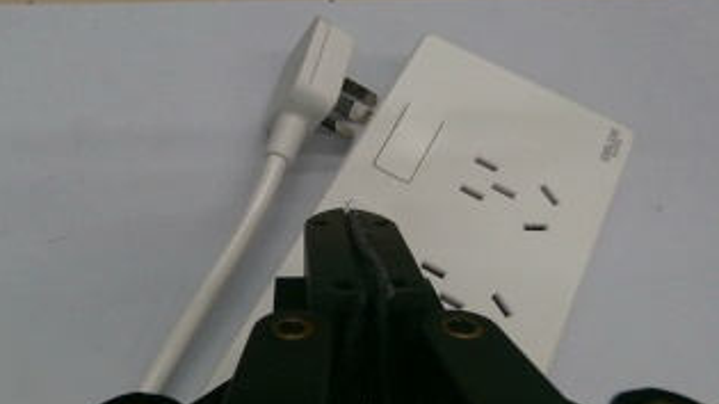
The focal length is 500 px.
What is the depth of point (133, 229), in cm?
17.9
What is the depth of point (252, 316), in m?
0.141
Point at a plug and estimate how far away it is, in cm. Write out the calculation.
Pixel: (320, 99)
Edge pixels: (296, 154), (353, 40)
Span in pixels = sqrt((353 - 296)**2 + (154 - 40)**2) = 127 px
Real span ~ 4.5 cm
Depth = focal length * real span / span in pixels = 500 * 4.5 / 127 = 17.7 cm
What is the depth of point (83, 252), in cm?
17.5
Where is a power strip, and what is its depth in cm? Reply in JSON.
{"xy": [485, 163], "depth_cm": 16.8}
